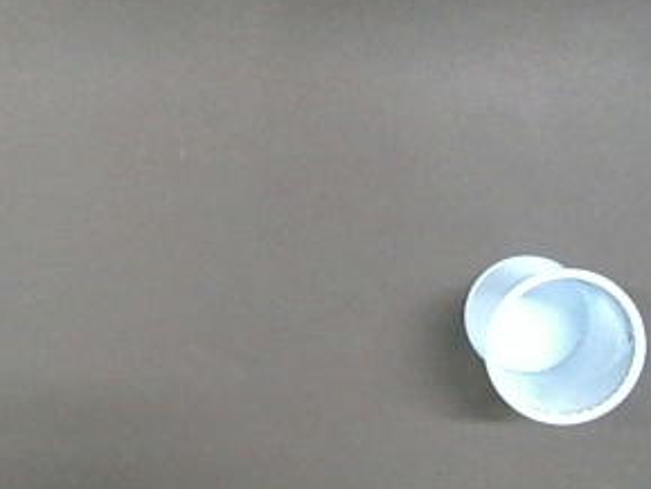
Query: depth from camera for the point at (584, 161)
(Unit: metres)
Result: 0.594 m
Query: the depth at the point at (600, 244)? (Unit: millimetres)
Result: 599 mm
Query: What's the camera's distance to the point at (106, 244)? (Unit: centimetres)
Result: 60.4 cm
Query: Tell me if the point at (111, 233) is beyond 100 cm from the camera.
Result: No
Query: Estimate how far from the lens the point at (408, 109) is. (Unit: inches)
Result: 23.3 in
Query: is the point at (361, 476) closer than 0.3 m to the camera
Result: No
